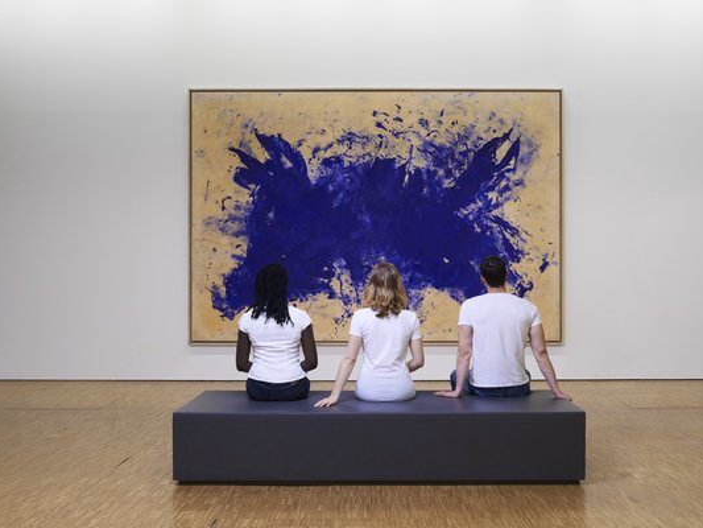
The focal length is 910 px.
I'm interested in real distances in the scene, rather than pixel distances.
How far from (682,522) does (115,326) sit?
809cm

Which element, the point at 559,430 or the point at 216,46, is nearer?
the point at 559,430

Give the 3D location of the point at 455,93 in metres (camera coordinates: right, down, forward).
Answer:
(1.31, -2.14, 11.40)

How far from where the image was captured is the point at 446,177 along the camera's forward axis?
447 inches

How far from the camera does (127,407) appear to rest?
934cm

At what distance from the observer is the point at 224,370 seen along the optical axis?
11.4 metres

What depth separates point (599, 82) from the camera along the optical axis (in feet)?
37.5

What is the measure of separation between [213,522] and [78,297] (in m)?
7.02

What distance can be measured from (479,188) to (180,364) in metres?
4.36

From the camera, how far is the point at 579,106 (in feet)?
37.5

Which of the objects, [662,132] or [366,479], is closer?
[366,479]

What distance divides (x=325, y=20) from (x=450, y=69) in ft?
5.55

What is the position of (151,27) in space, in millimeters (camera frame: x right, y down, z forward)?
(-2535, -2995, 11564)

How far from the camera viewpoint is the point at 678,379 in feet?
37.1

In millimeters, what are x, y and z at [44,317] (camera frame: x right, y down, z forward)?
(-3868, 673, 11533)

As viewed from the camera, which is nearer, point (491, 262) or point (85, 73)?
point (491, 262)

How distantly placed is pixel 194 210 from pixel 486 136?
376cm

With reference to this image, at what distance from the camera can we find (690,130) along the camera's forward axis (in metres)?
11.4

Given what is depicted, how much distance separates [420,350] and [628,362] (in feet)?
19.8

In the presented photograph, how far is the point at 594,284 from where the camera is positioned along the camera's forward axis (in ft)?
37.3

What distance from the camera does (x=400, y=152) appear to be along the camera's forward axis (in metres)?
11.4
